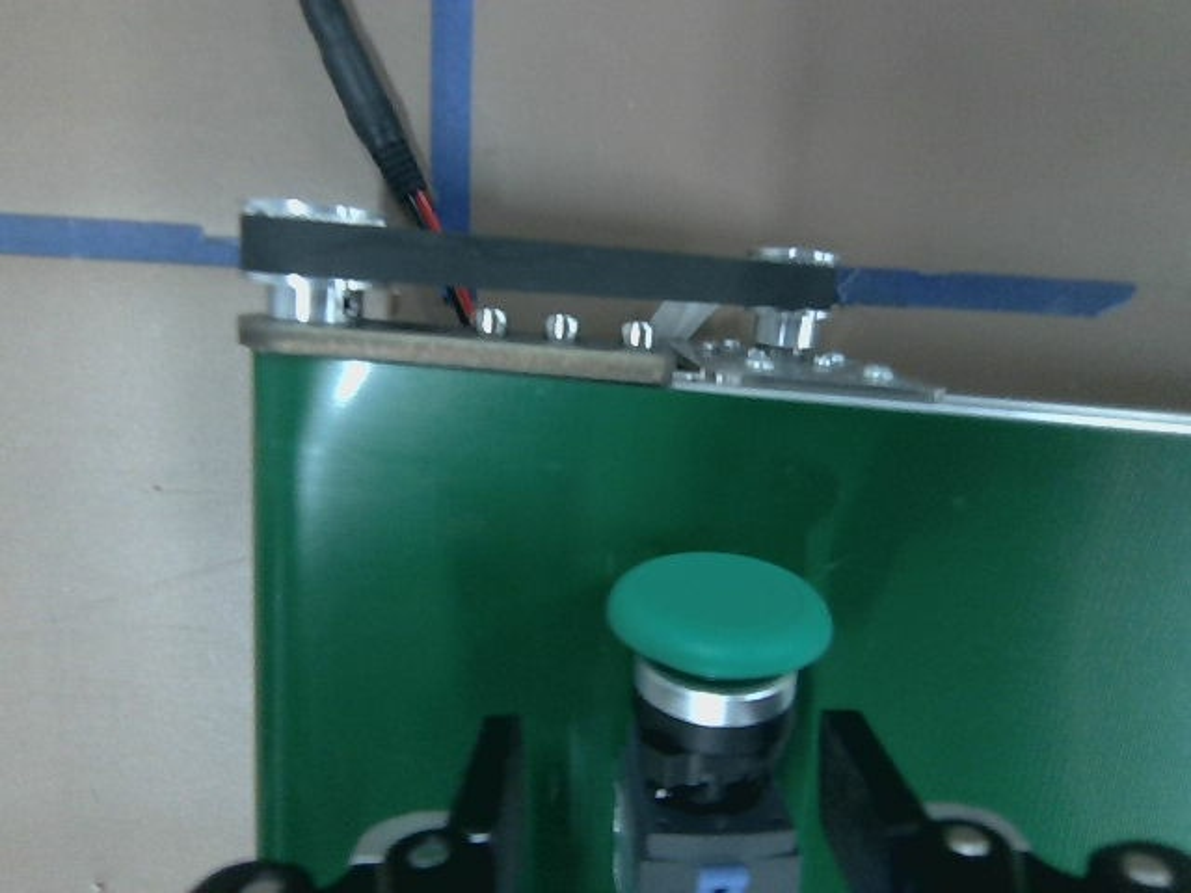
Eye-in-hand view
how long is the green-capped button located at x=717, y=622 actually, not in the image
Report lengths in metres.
about 0.040 m
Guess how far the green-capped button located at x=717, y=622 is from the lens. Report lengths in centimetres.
about 14.9 cm
